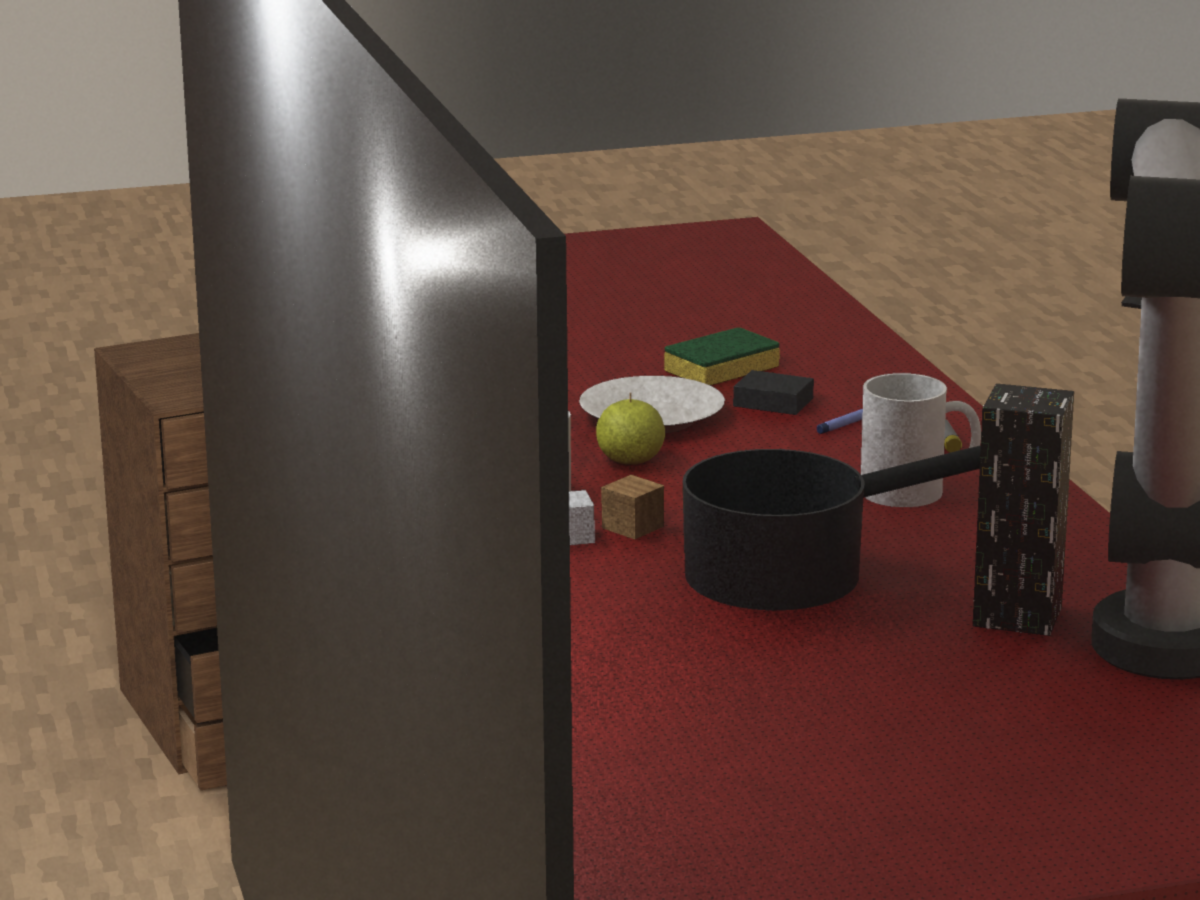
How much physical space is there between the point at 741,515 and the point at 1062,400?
1.006 ft

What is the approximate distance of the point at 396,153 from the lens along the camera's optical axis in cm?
218.1

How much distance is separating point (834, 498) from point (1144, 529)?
369 mm

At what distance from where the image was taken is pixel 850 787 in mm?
2238

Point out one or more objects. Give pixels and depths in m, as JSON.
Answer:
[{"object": "block", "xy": [633, 506], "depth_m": 2.707}, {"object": "mug", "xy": [907, 430], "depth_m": 2.761}]

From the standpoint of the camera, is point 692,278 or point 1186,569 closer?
point 1186,569

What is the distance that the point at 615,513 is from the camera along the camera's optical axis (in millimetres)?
2727

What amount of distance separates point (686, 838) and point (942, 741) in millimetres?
271

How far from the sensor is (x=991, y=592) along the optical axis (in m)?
2.505

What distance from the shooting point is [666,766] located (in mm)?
2274

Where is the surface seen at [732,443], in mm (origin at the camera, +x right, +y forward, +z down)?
(141, 2960, -7)

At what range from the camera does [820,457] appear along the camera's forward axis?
2.663 meters

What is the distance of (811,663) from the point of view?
245.4 cm

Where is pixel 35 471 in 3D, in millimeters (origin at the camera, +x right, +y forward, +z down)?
(-1073, 5289, 41)

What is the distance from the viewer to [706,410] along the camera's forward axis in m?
3.020

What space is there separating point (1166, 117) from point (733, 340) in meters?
0.686

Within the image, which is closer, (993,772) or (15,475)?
(993,772)

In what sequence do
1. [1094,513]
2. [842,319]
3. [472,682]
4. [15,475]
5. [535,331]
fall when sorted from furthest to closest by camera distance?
[15,475] → [842,319] → [1094,513] → [472,682] → [535,331]
